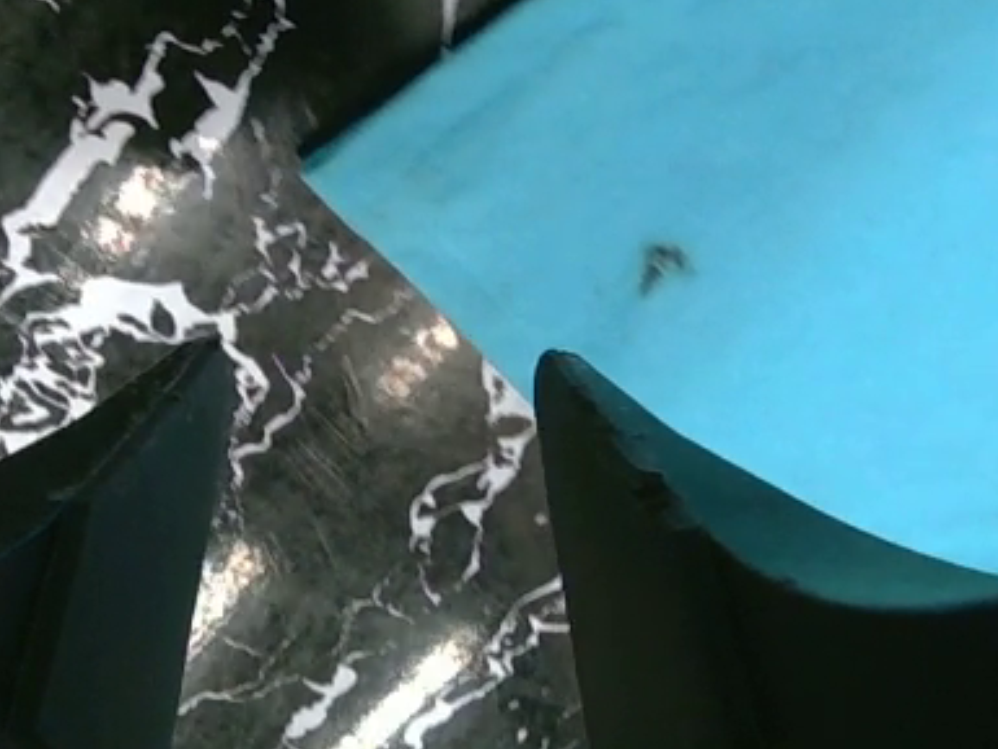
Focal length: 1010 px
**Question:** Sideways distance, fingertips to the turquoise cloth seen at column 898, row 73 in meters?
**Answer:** right: 0.100 m

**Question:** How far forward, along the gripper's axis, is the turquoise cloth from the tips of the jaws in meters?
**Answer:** 0.071 m

